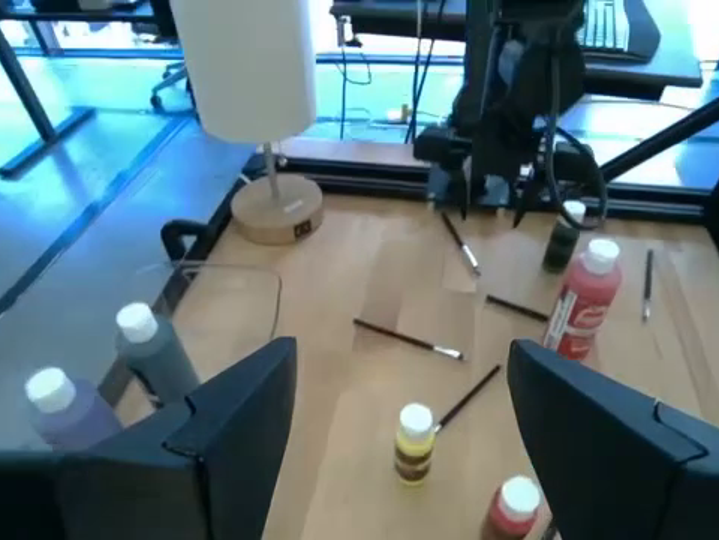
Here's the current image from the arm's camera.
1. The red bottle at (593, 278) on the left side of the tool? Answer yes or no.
no
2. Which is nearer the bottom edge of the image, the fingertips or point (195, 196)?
the fingertips
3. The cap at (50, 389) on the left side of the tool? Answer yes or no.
yes
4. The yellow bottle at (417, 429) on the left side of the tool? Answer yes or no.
no
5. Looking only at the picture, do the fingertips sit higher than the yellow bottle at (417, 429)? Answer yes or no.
yes
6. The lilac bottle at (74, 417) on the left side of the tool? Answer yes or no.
yes
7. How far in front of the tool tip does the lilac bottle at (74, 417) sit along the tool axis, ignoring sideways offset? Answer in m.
0.211
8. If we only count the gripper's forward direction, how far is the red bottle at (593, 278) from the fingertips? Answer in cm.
32.6
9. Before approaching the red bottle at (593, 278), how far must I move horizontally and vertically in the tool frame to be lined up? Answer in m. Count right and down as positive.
[0.210, 0.101]
